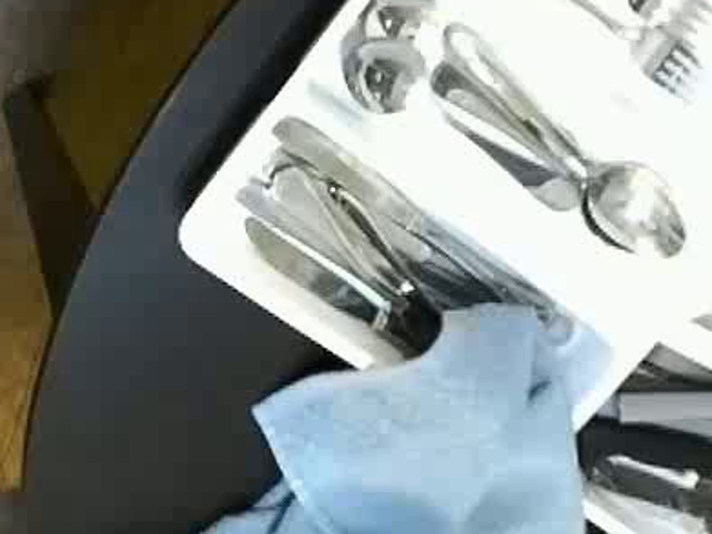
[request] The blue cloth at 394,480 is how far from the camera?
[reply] I'd estimate 29.6 in.
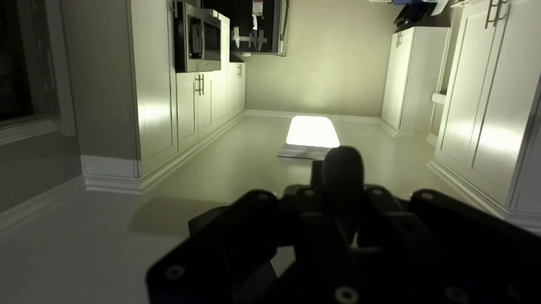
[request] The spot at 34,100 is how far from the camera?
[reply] I'd estimate 58.2 in.
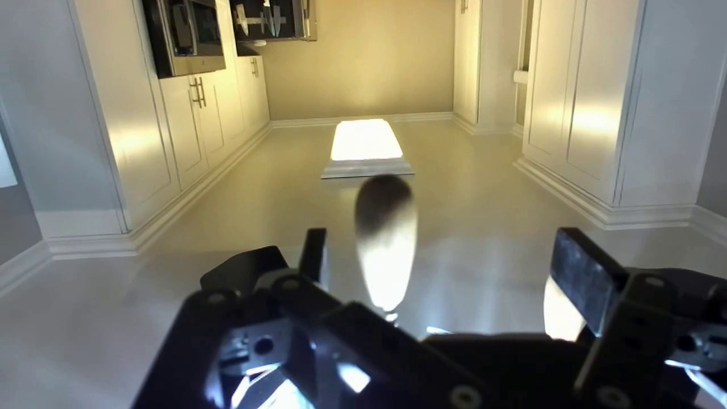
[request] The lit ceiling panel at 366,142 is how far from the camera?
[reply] I'd estimate 117.1 in.
